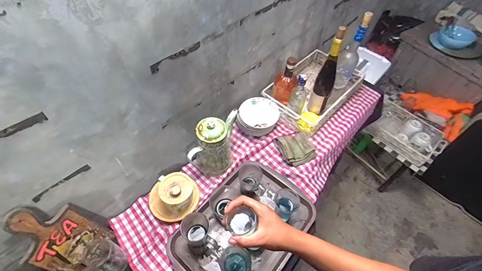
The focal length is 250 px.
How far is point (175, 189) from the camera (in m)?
0.713
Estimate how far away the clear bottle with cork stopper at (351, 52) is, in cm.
90.9
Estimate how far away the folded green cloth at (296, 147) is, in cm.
90.1
